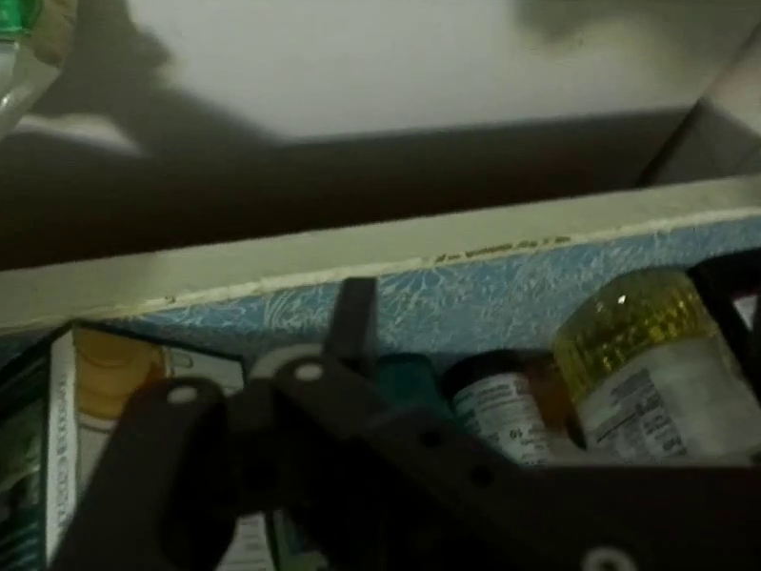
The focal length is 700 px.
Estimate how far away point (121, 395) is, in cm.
23.9
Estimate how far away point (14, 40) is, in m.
0.210
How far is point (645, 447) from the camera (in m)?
0.334
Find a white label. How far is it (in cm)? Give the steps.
Location: (673, 407)
Edges: (583, 400), (753, 399)
Apparent size = √((753 - 583)² + (400 - 399)²) = 170 px
Actual size ≈ 8.2 cm
Depth = focal length · actual size / apparent size = 700 · 8.2 / 170 = 33.8 cm
